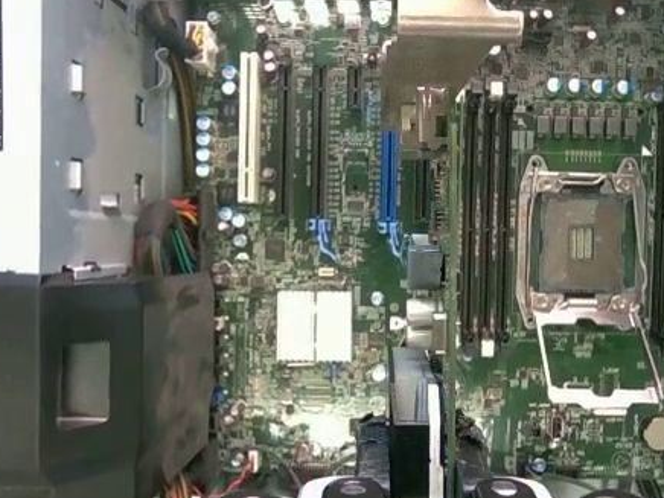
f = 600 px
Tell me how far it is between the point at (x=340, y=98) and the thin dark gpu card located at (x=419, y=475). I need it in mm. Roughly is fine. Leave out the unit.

270

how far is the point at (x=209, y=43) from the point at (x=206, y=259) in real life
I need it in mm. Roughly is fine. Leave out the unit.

123

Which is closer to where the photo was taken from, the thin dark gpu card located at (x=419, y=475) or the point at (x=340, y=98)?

thin dark gpu card located at (x=419, y=475)

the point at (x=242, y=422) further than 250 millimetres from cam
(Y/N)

Y

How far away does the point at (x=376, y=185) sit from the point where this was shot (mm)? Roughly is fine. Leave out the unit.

357

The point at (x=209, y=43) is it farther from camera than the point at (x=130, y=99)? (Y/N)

Y

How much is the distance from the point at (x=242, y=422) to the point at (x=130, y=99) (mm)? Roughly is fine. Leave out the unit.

194

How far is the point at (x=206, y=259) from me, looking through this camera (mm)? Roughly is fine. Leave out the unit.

350

